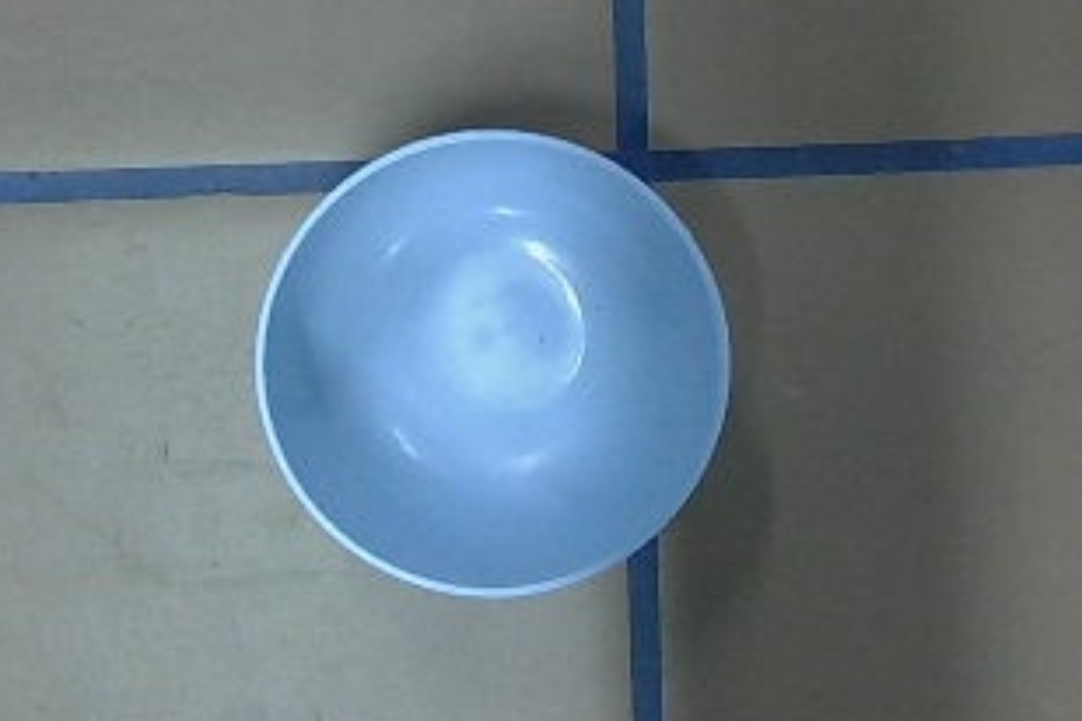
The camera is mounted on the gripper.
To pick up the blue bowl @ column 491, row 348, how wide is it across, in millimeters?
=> 138
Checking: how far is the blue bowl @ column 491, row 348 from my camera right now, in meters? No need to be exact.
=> 0.52
